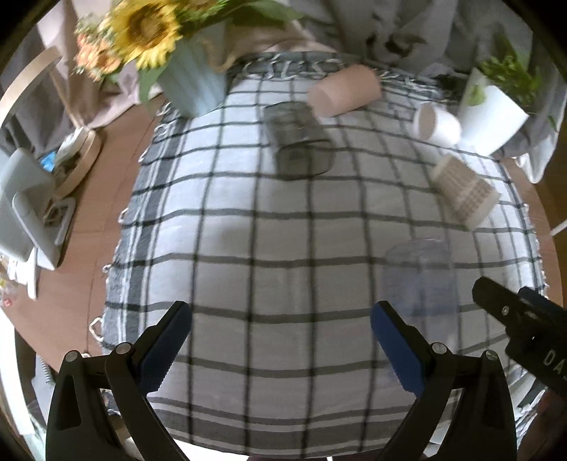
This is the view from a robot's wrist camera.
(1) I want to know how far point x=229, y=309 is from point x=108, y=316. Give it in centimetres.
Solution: 17 centimetres
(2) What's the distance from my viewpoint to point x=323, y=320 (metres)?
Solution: 0.19 metres
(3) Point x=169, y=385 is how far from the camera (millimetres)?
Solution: 166 millimetres
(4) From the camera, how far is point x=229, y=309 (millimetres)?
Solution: 198 millimetres
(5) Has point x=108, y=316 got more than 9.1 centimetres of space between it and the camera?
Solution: yes
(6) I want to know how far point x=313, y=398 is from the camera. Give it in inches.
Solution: 6 inches
